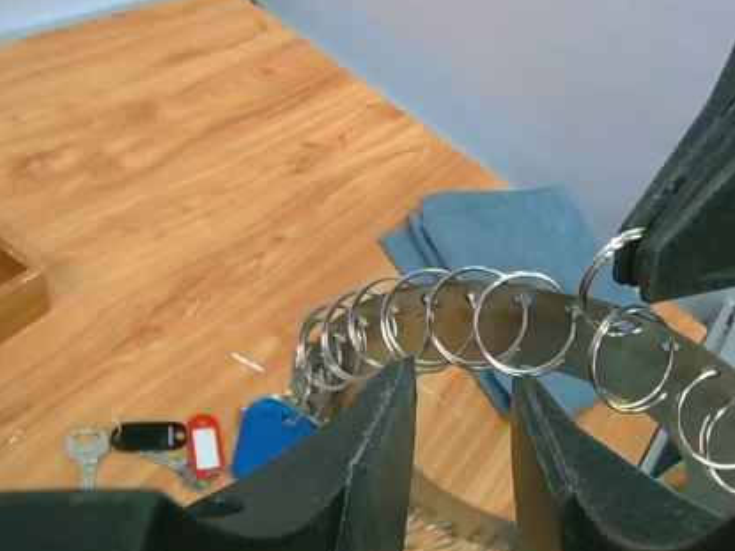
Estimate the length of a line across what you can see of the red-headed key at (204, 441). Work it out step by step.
Actual size: about 4.6 cm
Edges: (201, 414), (209, 478)
Size in the image = sqrt((209 - 201)^2 + (478 - 414)^2) = 64 px
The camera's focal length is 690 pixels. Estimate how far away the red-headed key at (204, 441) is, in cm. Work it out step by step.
Depth = focal length * actual size / size in the image = 690 * 4.6 / 64 = 49.6 cm
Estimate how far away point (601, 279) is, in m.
0.704
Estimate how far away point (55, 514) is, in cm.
3.4
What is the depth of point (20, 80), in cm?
63.1
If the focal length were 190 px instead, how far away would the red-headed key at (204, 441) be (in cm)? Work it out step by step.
Depth = focal length * actual size / size in the image = 190 * 4.6 / 64 = 13.7 cm
